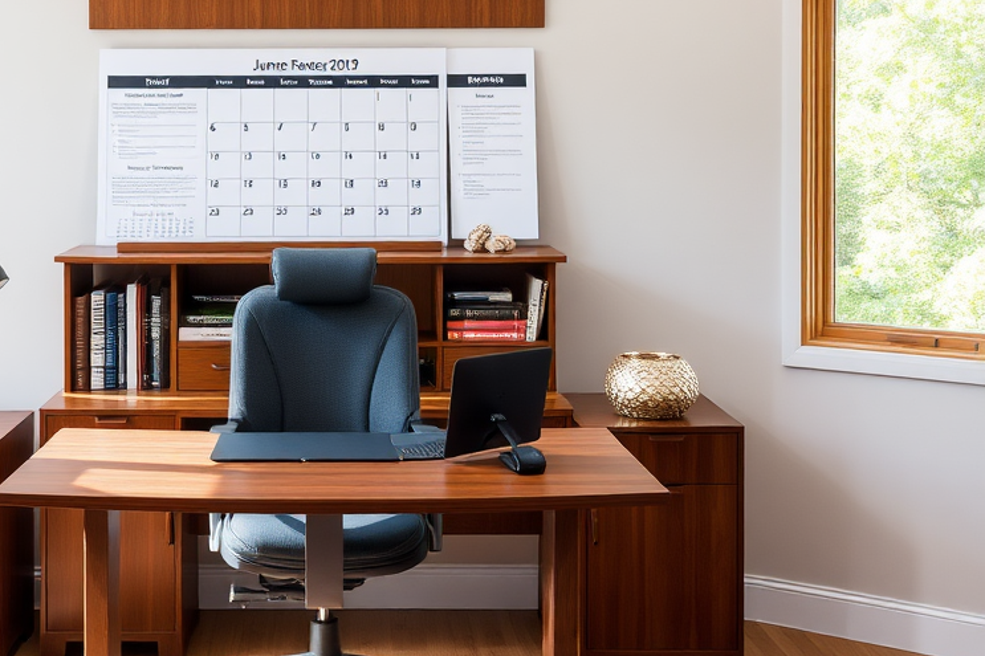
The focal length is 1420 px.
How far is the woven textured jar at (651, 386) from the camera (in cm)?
390.4
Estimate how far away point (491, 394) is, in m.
3.016
